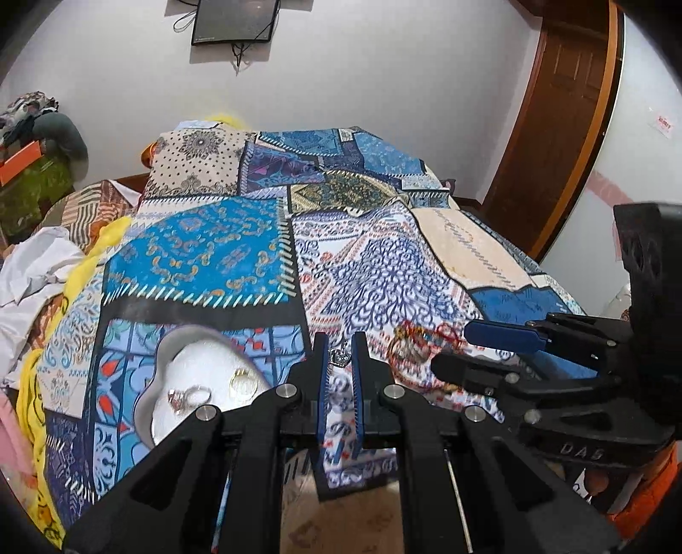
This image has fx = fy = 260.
more distant of point 503,275 / point 365,106: point 365,106
distance between point 364,104 and point 309,227 (millimeters): 1367
depth of point 538,304 (millimeters): 256
sensor-to-point 364,104 distance (millimeters): 1302
lens-to-point 309,227 distance (millimeters): 327
distance from camera to point 374,70 (millimeters): 1149
point 538,272 → point 503,275 length (millimeters): 109
